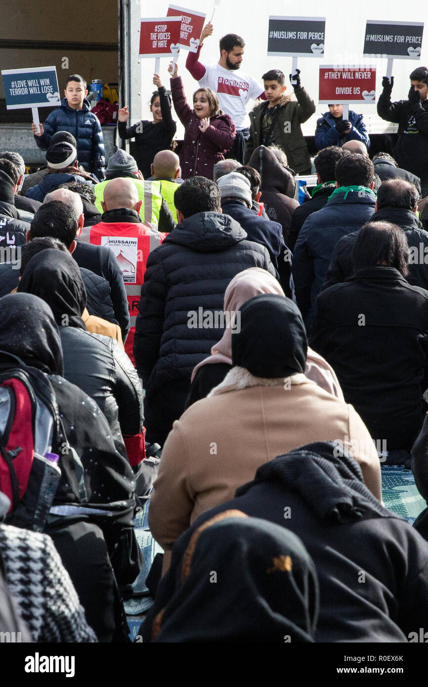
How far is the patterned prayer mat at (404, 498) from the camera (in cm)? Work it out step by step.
Opposite edges: (384, 465), (412, 525)
Real size ≈ 34.5 cm
Apparent size = sqrt((412 - 384)^2 + (525 - 465)^2) = 66 px
Focal length ≈ 1640 px
Distance from the camera = focal length * real size / apparent size = 1640 * 34.5 / 66 = 857.3 cm
